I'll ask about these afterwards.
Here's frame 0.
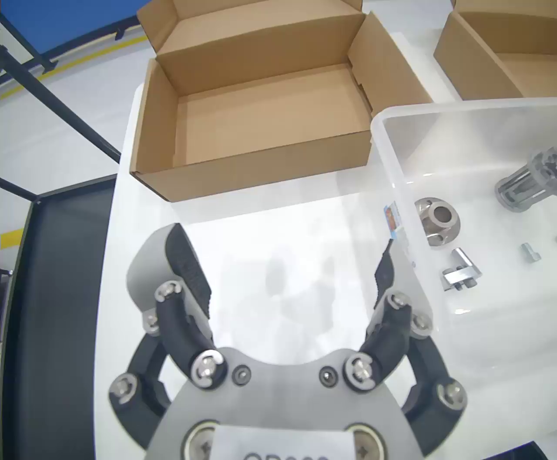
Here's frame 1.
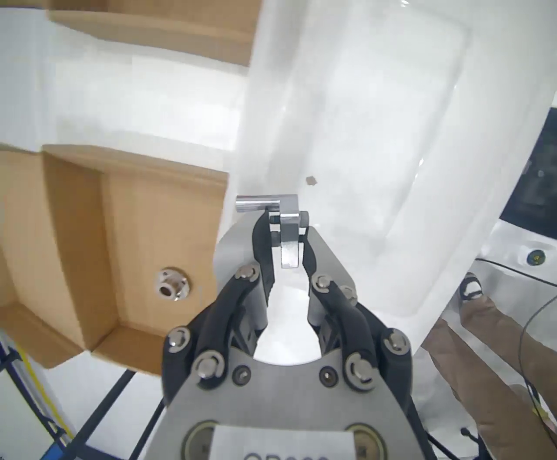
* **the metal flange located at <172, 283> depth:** 31 centimeters
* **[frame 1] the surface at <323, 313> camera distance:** 9 centimeters
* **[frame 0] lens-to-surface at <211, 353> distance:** 6 centimeters
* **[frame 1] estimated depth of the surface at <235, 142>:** 24 centimeters
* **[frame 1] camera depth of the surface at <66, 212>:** 25 centimeters
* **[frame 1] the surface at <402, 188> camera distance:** 24 centimeters
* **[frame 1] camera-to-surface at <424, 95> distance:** 20 centimeters
